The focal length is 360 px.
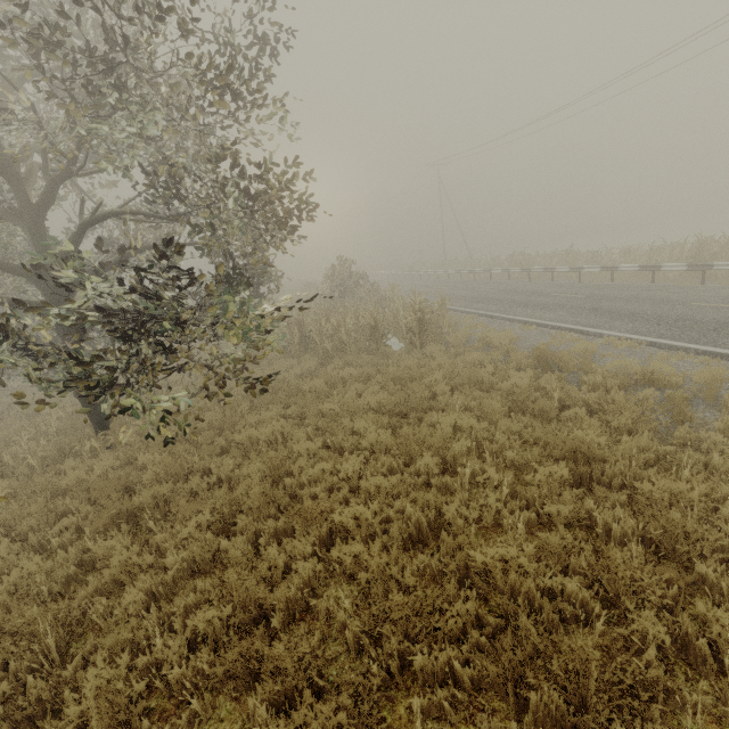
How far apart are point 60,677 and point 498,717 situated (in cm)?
452

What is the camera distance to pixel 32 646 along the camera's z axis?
4055 millimetres

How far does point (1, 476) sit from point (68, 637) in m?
6.19

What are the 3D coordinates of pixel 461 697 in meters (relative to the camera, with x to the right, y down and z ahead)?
(0.81, 2.77, 3.03)

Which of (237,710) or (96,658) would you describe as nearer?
(237,710)

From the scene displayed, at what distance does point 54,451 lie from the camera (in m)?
8.81

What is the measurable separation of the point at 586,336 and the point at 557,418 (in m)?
5.29

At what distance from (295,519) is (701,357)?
967cm

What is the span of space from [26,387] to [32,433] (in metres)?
8.92

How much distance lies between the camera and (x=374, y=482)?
5.52 metres

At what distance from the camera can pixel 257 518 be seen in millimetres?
5461

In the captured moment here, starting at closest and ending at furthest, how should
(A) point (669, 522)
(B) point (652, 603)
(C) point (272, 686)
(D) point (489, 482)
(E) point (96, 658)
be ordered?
(C) point (272, 686)
(B) point (652, 603)
(E) point (96, 658)
(A) point (669, 522)
(D) point (489, 482)

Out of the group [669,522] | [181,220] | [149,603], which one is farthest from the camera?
[181,220]

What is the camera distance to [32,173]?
8.62 metres

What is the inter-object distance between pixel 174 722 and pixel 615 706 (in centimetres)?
375

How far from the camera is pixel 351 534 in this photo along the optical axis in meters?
4.98

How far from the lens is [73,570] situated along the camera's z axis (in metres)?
5.19

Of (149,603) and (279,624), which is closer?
(279,624)

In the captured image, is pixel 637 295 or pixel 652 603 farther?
pixel 637 295

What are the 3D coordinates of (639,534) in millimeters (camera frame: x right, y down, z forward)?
(3125, 1934, 4141)

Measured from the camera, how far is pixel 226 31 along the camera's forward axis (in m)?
5.83

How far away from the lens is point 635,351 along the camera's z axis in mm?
9547
